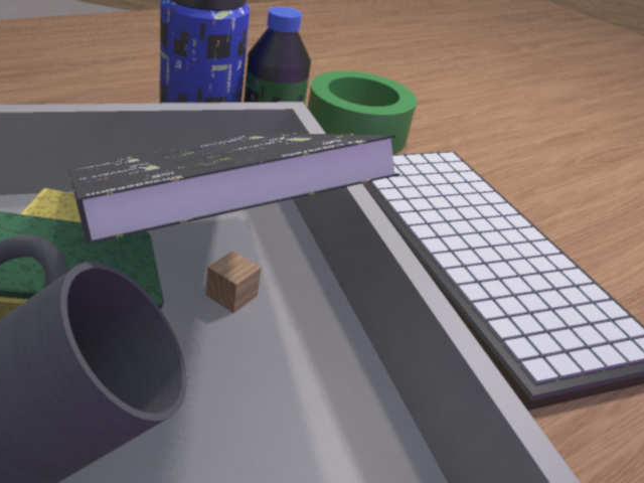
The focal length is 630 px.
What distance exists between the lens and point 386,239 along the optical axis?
394 millimetres

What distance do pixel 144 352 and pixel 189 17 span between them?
32.9 centimetres

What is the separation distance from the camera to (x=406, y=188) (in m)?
0.570

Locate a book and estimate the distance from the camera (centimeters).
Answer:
(220, 178), 27.4 centimeters

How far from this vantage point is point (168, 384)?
27.3cm

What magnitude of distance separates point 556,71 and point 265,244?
666 mm

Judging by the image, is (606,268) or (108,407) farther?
(606,268)

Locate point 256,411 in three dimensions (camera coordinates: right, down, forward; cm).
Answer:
(-3.8, 9.8, 36.0)

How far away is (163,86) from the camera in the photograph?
1.847 ft

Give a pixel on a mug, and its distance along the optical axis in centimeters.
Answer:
(31, 380), 22.1 centimeters

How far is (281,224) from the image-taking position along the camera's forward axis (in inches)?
20.36

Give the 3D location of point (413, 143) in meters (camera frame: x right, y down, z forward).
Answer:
(0.098, -0.106, 0.688)

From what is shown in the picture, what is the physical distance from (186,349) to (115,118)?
0.673ft

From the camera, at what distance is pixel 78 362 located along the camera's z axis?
0.217m

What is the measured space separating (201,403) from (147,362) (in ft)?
0.271

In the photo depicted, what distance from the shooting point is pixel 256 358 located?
1.288 ft

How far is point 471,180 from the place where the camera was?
0.601 m

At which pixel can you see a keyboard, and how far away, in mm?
(517, 287), 475 mm
